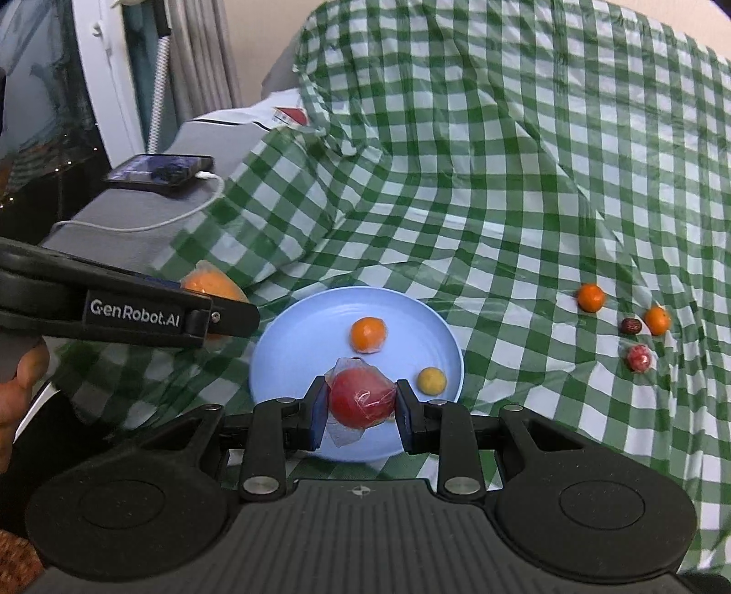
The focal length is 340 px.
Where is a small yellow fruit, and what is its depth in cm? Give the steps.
Location: (431, 379)
Edge pixels: (417, 376), (446, 386)
Size in the image = √((446 − 417)² + (386 − 376)²) = 31 px
Actual size ≈ 2.8 cm
Distance from the camera = focal length × actual size ÷ size in the image = 340 × 2.8 ÷ 31 = 30.7 cm
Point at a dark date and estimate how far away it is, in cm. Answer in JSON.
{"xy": [631, 326], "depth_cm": 32.3}
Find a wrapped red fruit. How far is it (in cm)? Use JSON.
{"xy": [638, 358], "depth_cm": 28.4}
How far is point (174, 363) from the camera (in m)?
0.30
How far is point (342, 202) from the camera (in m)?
0.52
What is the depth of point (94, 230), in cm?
26.8
